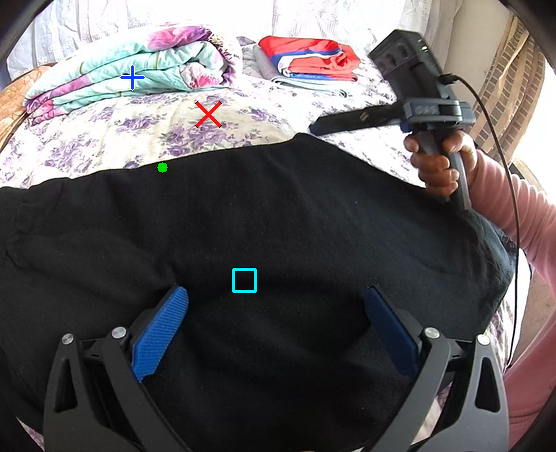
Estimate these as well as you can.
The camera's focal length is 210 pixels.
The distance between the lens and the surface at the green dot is 13 cm.
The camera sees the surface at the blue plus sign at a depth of 20 cm.
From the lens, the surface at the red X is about 20 cm away.
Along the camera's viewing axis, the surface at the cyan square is 10 cm out.
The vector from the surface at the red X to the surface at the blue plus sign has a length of 18 cm.
